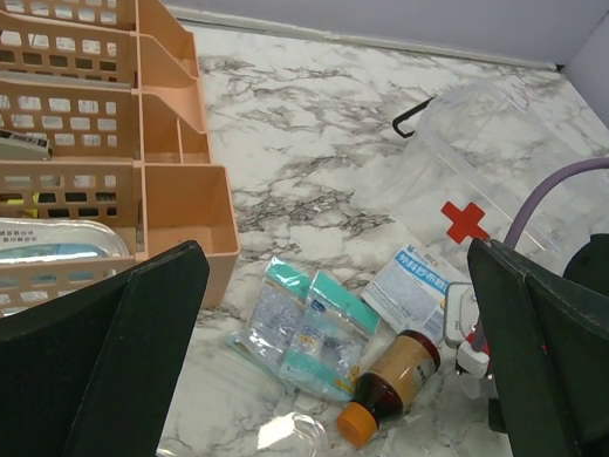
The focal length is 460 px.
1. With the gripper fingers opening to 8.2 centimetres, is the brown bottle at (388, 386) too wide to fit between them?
no
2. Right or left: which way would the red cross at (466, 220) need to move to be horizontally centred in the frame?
left
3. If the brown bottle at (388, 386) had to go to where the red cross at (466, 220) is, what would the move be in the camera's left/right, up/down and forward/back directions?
right 8.6 centimetres, up 12.1 centimetres, forward 11.0 centimetres
